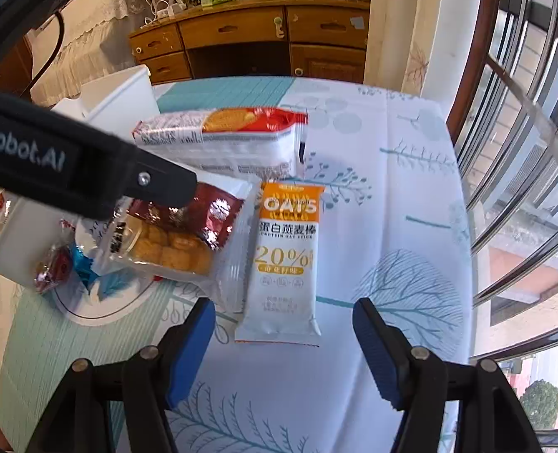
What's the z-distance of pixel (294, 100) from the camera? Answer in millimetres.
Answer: 286 millimetres
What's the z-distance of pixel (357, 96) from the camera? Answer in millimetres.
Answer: 282 millimetres
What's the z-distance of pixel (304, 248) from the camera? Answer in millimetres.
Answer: 155 millimetres
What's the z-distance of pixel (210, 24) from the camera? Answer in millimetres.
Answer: 728 millimetres
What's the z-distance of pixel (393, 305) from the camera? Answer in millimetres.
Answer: 146 millimetres
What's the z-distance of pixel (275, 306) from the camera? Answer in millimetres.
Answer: 138 millimetres
